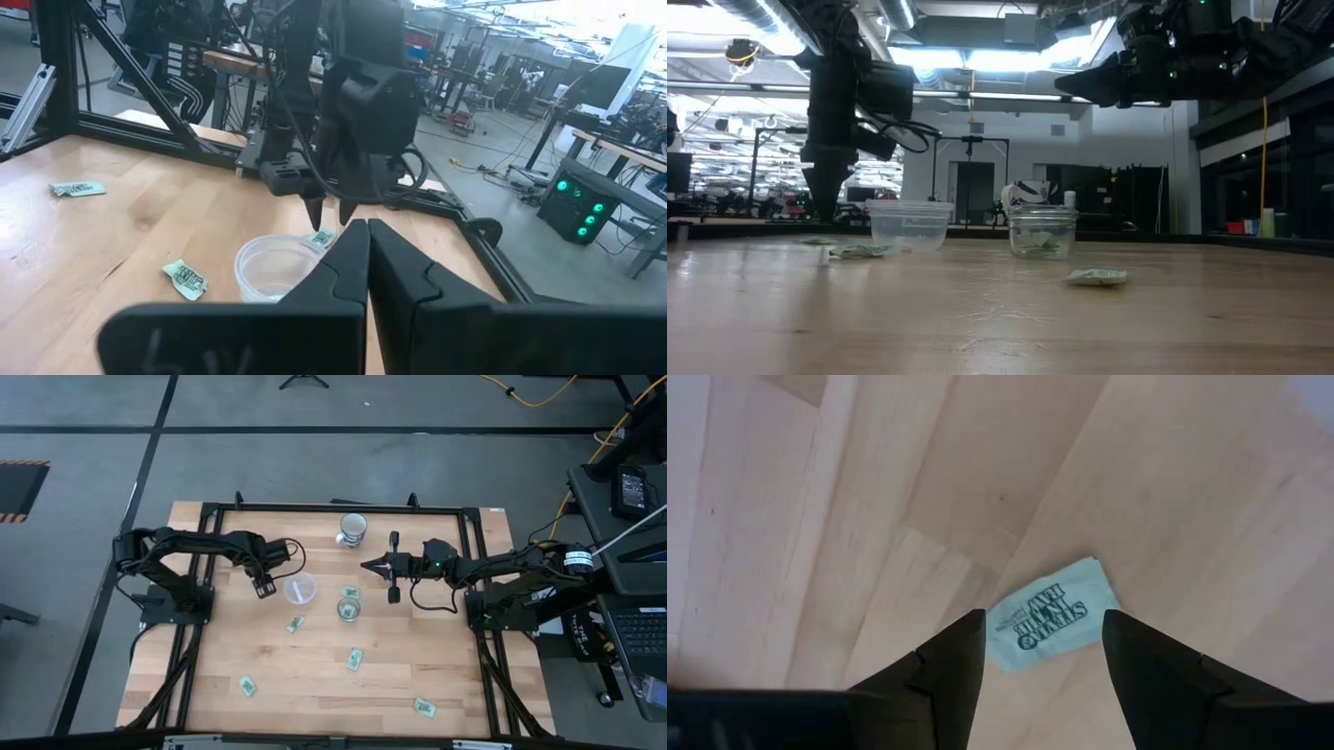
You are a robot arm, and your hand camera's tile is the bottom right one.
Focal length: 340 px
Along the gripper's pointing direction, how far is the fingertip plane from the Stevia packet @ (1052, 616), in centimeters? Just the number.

2.8

